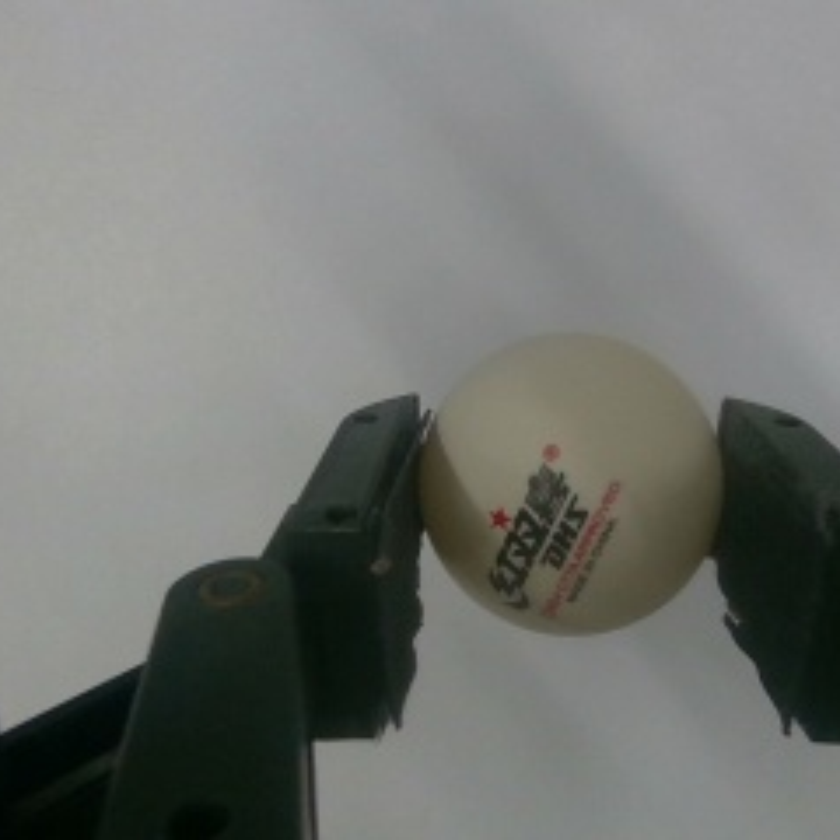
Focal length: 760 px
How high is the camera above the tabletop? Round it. 22 centimeters
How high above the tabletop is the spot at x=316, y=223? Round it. 0 centimeters
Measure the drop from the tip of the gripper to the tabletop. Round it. 10 centimeters
